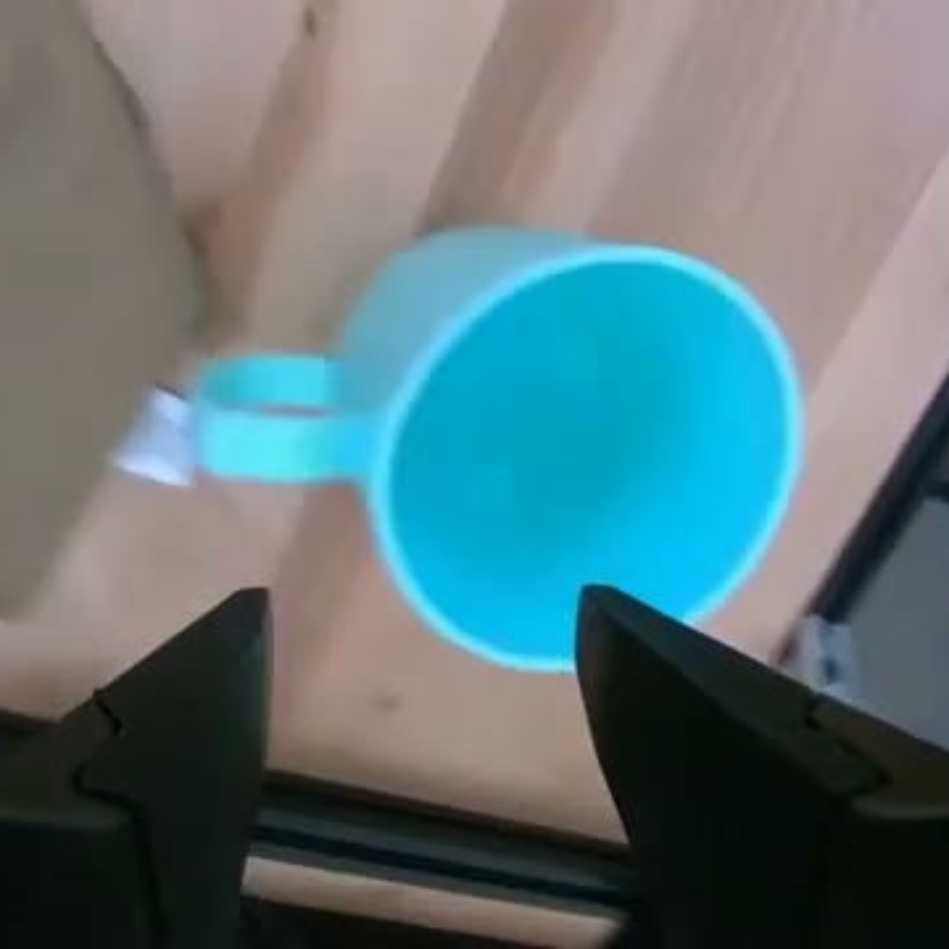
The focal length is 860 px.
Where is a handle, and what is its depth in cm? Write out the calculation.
Position in the image: (267, 444)
Edge pixels: (196, 417), (344, 417)
Apparent size = 344 - 196 = 148 px
Actual size ≈ 2.8 cm
Distance = focal length · actual size / apparent size = 860 · 2.8 / 148 = 16.3 cm
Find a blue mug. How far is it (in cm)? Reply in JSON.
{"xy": [641, 394], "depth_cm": 20.4}
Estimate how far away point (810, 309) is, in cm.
26.0
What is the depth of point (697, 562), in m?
0.18
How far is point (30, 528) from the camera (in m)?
0.23
